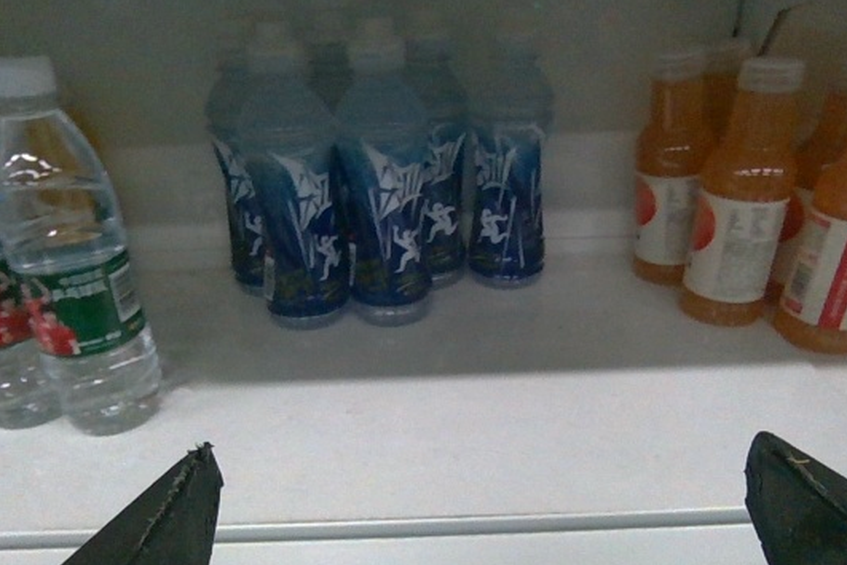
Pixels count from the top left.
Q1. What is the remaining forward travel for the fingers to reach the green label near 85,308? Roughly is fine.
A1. 24 cm

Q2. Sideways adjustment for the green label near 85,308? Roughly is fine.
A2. left: 20 cm

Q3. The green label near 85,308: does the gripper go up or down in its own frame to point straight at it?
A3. down

